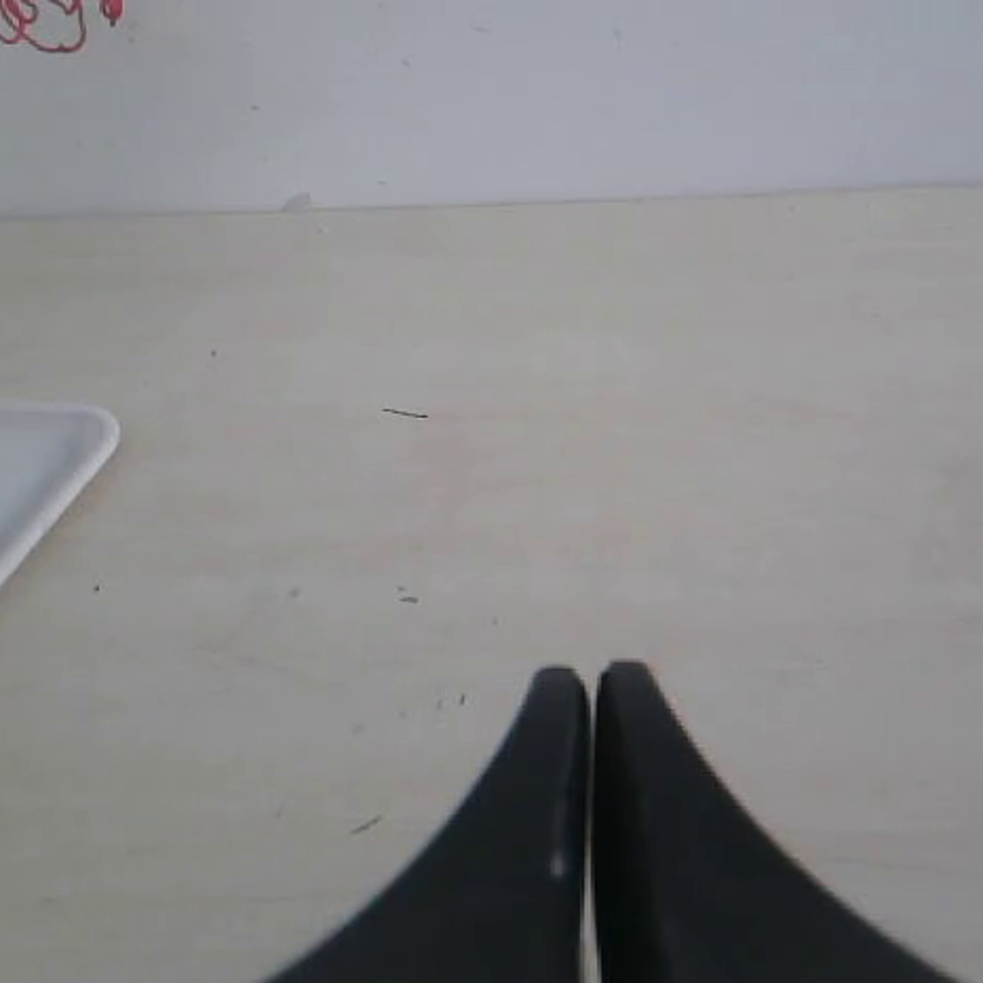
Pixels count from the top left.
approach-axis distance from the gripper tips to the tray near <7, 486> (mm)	317
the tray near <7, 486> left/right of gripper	left
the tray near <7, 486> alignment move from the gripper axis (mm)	246 left and 93 down
